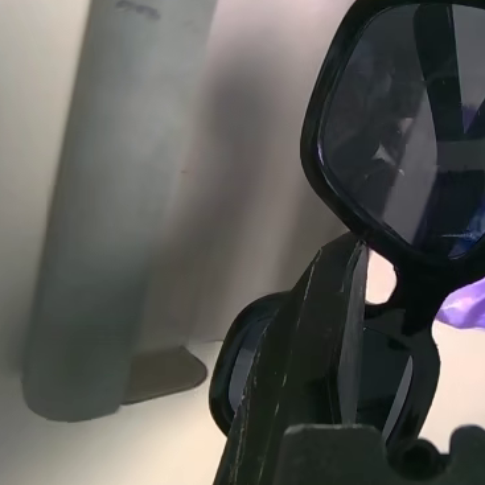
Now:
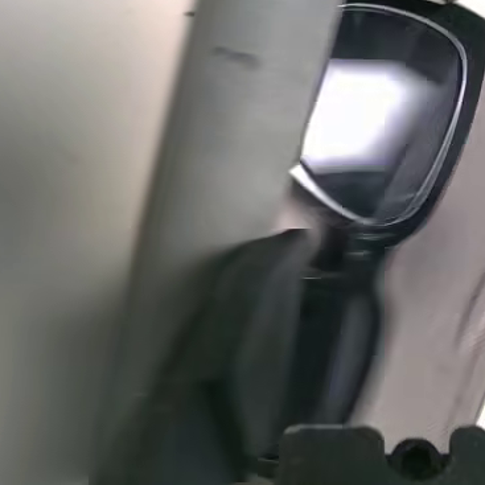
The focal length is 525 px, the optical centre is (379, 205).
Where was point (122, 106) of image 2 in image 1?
[39, 50]
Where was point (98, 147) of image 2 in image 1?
[19, 85]
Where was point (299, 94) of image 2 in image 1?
[193, 42]
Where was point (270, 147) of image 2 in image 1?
[170, 86]
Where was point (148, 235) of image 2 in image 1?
[69, 164]
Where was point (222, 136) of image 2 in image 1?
[129, 77]
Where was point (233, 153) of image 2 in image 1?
[138, 91]
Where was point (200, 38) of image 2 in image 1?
out of view
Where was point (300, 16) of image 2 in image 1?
out of view
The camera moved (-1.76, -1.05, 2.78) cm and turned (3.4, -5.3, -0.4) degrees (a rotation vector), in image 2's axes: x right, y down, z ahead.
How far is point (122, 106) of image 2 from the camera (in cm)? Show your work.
Same point in image 1: (39, 50)
Lens distortion: too large to triangulate
Depth: about 11.3 cm
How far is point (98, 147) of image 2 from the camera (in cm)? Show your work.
Same point in image 1: (19, 85)
Lens distortion: too large to triangulate
Depth: about 11.2 cm
